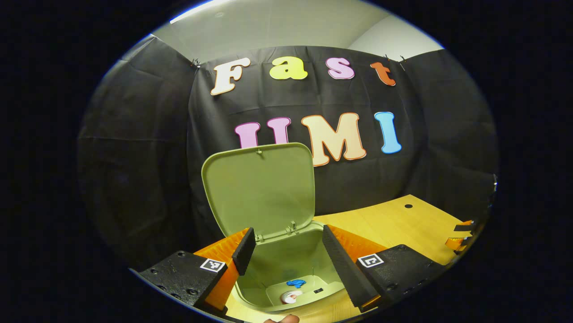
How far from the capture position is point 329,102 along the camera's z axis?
700mm

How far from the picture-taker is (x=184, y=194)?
2.060 feet

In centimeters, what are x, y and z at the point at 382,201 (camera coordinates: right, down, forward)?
(61.5, 27.7, 72.0)

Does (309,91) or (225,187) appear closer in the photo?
(225,187)

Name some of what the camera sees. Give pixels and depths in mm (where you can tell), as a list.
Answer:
- lid (259, 188): 211 mm
- worktop (394, 222): 475 mm
- open bin (286, 258)
- small blue scrap (296, 283)

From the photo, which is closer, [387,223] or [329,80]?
[387,223]

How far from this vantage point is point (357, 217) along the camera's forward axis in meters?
0.629

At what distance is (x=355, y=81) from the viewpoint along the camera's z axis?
666 millimetres

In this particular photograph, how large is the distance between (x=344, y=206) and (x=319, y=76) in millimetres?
891

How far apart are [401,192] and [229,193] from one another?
39.56 inches

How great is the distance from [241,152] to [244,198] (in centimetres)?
7.8

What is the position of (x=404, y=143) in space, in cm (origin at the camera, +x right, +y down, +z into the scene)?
(74.3, -13.9, 64.9)

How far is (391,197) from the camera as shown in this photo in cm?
70.9

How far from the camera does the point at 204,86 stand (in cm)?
68.7

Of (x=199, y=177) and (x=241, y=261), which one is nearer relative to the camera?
(x=241, y=261)

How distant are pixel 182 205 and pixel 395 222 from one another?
109.4cm

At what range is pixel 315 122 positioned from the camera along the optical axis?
708 millimetres

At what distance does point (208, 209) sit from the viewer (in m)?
0.745
